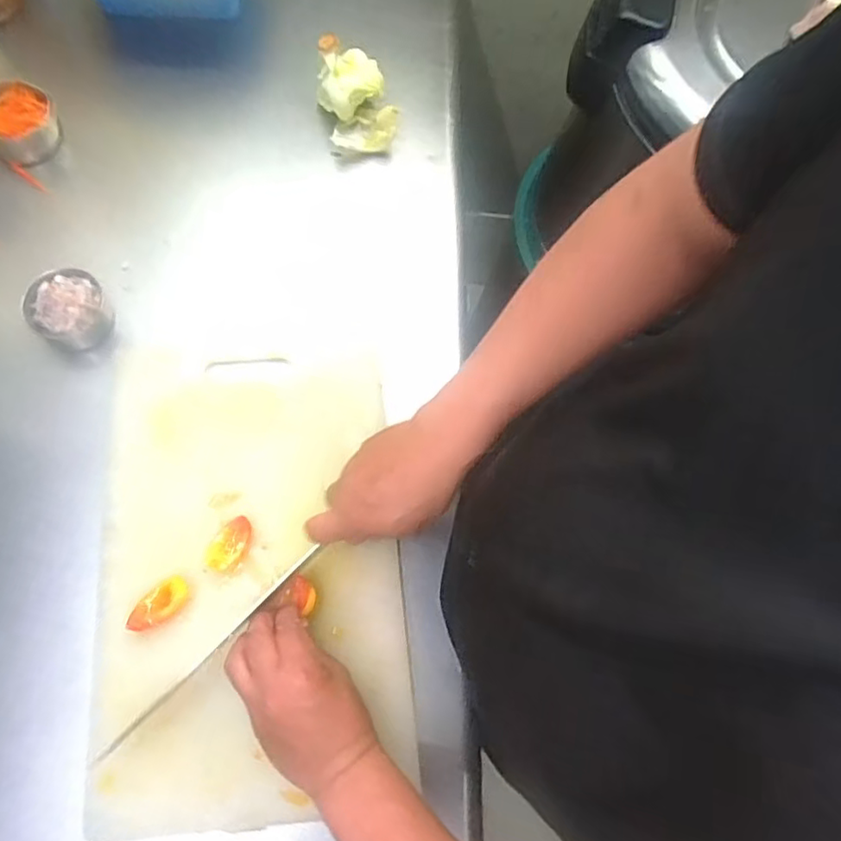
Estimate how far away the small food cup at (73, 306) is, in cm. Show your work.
Edges: (22, 312), (112, 312)
Actual span ≈ 8.4 cm
Span in pixels = 112 − 22 = 90 px
Focal length ≈ 590 px
Distance from the camera = focal length × actual span / span in pixels = 590 × 8.4 / 90 = 55.1 cm
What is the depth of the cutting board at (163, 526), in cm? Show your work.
Edges: (249, 354), (249, 831)
Actual span ≈ 40.8 cm
Span in pixels = 831 − 354 = 477 px
Distance from the camera = focal length × actual span / span in pixels = 590 × 40.8 / 477 = 50.5 cm
